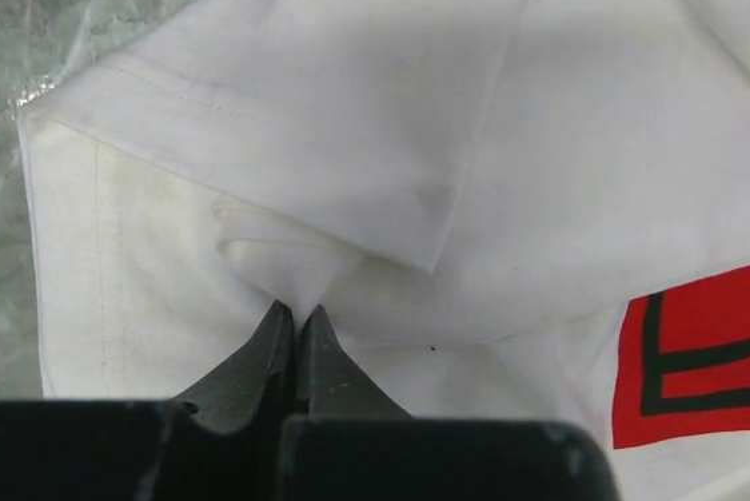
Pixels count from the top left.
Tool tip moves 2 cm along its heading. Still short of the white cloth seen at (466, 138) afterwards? yes
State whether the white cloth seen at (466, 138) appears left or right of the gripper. right
